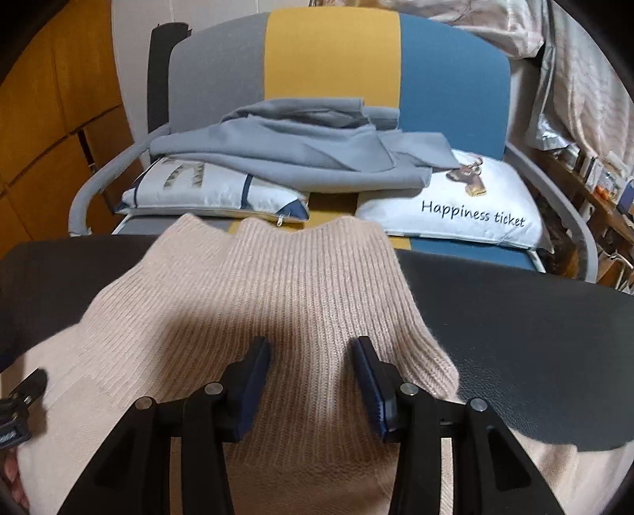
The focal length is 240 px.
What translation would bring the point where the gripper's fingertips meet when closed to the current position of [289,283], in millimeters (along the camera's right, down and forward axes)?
(-15, -32, 19)

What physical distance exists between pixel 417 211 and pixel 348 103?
0.940ft

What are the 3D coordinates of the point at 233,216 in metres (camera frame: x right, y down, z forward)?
(-0.163, -0.123, 0.482)

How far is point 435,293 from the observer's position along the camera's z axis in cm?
14.9

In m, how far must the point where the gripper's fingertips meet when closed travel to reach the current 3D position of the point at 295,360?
0.018

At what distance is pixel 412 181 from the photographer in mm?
389

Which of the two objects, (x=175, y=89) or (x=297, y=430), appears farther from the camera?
(x=175, y=89)

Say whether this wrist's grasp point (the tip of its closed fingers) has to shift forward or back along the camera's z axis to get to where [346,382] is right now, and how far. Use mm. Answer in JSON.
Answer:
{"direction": "back", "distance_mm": 24}

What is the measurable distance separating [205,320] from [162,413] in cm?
7.3

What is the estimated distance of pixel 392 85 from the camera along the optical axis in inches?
18.68

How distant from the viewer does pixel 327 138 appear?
0.472 metres

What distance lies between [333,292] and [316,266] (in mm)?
24

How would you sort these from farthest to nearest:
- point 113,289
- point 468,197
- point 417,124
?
point 417,124 > point 468,197 > point 113,289

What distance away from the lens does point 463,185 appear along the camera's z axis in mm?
415

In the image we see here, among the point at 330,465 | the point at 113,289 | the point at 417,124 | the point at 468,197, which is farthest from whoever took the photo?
the point at 417,124

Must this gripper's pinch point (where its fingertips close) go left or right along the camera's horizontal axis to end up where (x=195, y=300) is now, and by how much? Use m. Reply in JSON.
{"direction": "left", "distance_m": 0.074}

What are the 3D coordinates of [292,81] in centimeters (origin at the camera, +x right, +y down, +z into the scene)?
(-5.2, -52.9, 50.8)

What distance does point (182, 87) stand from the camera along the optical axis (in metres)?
0.537

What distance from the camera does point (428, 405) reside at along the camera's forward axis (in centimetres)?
6.4

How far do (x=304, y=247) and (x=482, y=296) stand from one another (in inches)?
5.33

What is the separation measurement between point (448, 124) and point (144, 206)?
836 mm

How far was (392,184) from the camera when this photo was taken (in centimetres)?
39.9

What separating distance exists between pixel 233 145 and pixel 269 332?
0.483 m

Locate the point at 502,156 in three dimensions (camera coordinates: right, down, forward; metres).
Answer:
(0.596, -0.372, 0.518)

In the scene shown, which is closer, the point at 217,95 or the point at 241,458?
the point at 241,458

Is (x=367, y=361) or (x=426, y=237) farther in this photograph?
(x=426, y=237)

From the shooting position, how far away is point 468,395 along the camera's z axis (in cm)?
10.3
